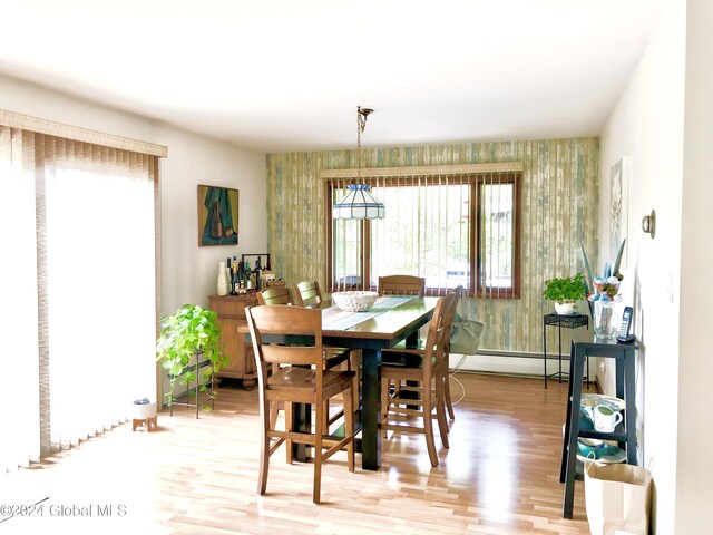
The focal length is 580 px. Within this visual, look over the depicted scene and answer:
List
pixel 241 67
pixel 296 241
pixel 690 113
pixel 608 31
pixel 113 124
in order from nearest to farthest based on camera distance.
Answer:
pixel 690 113, pixel 608 31, pixel 241 67, pixel 113 124, pixel 296 241

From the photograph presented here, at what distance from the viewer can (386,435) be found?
4.15 m

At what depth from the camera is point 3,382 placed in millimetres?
3473

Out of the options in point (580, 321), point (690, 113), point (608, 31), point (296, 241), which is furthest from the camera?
point (296, 241)

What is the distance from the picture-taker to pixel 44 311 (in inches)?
149

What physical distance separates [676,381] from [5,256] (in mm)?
3579

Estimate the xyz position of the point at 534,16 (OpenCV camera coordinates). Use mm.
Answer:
(781, -1105, 2562)

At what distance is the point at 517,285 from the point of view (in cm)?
599

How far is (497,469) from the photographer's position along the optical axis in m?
3.54

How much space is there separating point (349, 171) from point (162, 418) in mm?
3252

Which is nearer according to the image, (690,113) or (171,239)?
(690,113)

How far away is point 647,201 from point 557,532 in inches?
66.4

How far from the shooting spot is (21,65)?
327cm

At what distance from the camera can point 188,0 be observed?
2.39 meters

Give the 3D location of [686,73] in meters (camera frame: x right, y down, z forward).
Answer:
(1.22, -0.72, 2.14)

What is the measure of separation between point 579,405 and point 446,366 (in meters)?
1.29

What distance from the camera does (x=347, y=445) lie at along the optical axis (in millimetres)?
3516

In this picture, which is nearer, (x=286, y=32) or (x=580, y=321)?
(x=286, y=32)

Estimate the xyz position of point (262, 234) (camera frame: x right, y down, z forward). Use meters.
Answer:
(-1.09, -0.38, 6.77)

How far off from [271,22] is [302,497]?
243cm

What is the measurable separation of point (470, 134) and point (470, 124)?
506mm

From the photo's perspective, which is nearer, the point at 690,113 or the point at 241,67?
the point at 690,113

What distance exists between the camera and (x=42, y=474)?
3486 millimetres
